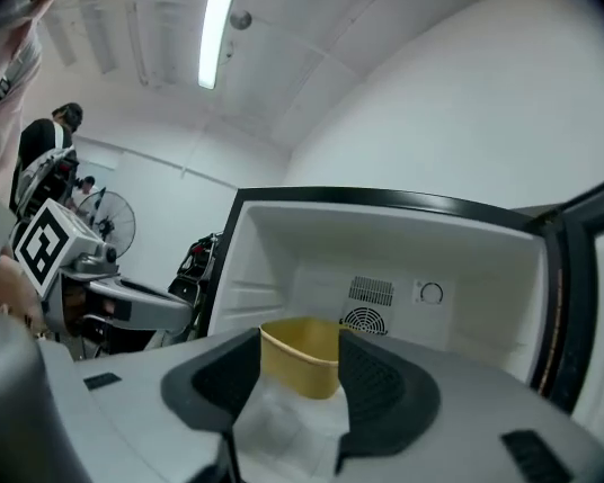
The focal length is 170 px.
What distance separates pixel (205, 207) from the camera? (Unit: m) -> 2.10m or so.
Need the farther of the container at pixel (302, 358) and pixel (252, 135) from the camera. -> Pixel (252, 135) is further.
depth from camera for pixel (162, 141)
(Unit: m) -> Its depth is about 1.81m.
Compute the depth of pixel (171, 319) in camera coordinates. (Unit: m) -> Its depth is about 0.13m.
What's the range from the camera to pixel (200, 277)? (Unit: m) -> Pixel (200, 277) sits about 1.18m away.
